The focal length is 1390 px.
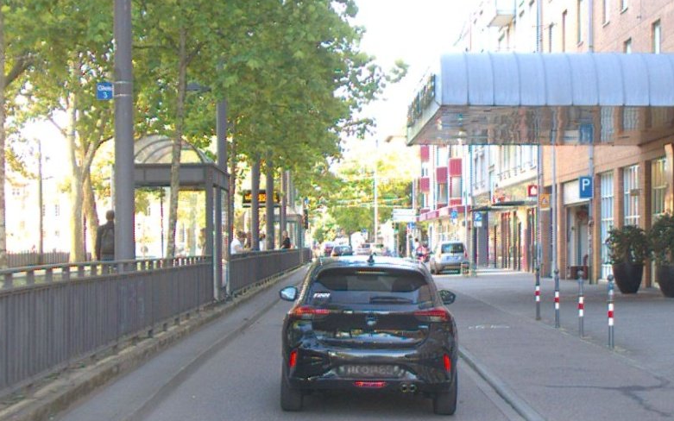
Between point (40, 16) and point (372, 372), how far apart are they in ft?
39.1

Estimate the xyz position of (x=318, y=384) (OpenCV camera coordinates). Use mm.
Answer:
(-161, 1472, 12332)

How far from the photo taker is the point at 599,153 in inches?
1991

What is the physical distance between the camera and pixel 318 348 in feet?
40.6

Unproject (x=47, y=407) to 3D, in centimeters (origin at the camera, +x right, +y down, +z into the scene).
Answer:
(-216, 140, 1043)

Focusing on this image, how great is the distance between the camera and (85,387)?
467 inches

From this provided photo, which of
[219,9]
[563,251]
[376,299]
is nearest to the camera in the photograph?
[376,299]

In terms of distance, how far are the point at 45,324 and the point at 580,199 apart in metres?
45.9

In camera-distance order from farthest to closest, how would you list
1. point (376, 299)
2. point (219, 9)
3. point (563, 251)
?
1. point (563, 251)
2. point (219, 9)
3. point (376, 299)

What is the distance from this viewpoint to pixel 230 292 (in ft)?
96.1

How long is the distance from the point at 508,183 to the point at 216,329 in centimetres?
5297

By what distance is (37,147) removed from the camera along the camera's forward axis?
67.5 meters

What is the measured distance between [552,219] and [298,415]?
50958 mm

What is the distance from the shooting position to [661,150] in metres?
41.5

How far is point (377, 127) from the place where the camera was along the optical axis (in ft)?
125

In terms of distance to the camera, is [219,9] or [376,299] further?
[219,9]

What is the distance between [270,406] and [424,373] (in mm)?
1831

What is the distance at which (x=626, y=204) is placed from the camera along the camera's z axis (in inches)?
1856

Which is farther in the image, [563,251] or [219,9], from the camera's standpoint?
[563,251]

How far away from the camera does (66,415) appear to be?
438 inches

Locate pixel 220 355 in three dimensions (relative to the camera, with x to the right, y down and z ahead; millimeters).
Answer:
(-1619, 1930, 19401)

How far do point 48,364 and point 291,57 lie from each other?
1308 cm
